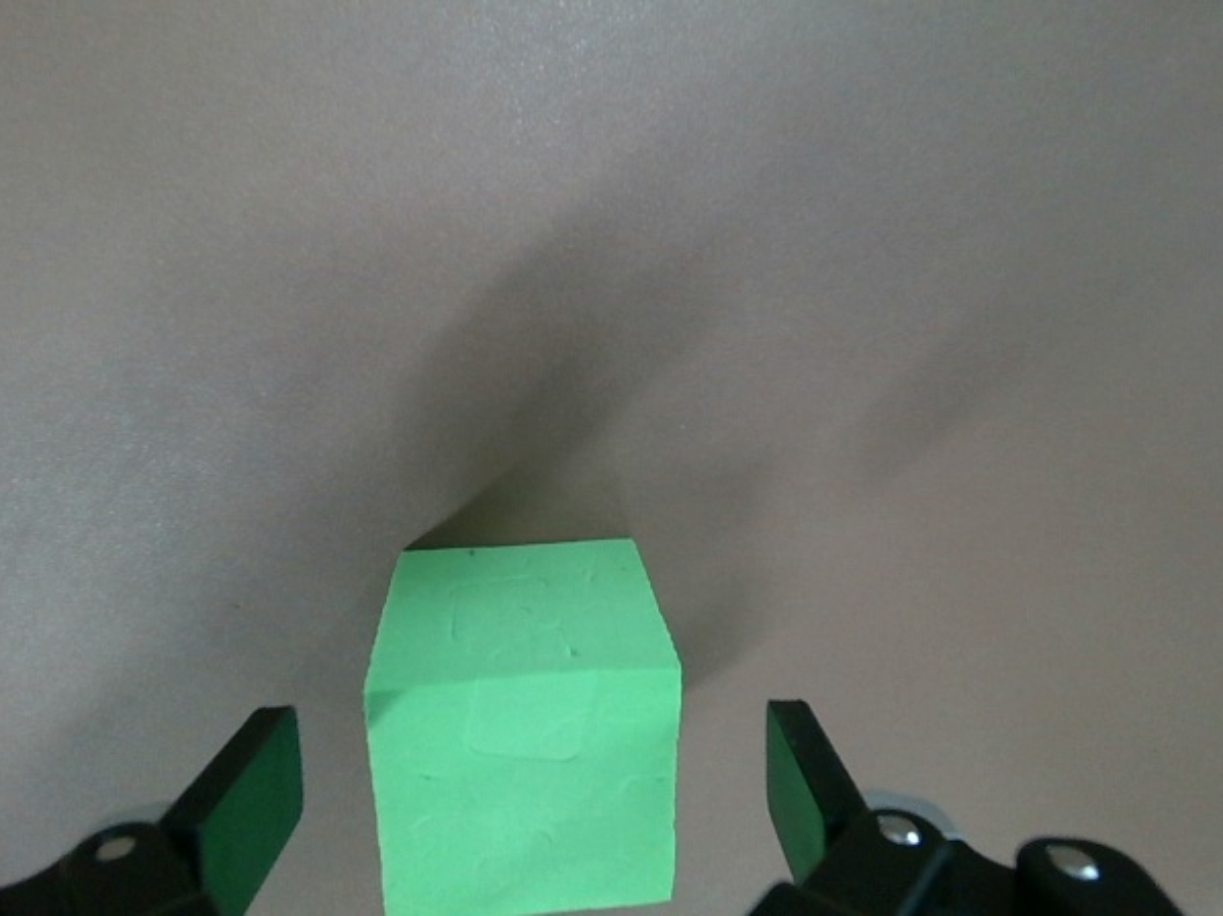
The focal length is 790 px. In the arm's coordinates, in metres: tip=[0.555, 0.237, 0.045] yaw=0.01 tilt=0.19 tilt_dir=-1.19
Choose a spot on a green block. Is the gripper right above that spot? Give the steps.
Green block: pixel (524, 735)
Where the gripper would land: (533, 716)
Gap right in the image ≈ -0.002 m
Gap up in the image ≈ 0.006 m (measured parallel to the ground, though from here the point appears below the landing spot)
Image right, in the arm's axes = (cos(yaw), sin(yaw)) = (cos(0.01), sin(0.01)) = (1.000, 0.010)
Image up, in the arm's axes = (-sin(yaw), cos(yaw)) = (-0.010, 1.000)
Move = gap right * image right + gap up * image up = -0.002 * (1.000, 0.010) + 0.006 * (-0.010, 1.000) = (-0.002, 0.006) m
Target = tip + move = (0.555, 0.237) + (-0.002, 0.006) = (0.553, 0.243) m
Distance to move = sqrt((-0.002)^2 + 0.006^2) = 0.006 m
Lined up (within 0.02 m)? 0.006 < 0.02, so yes
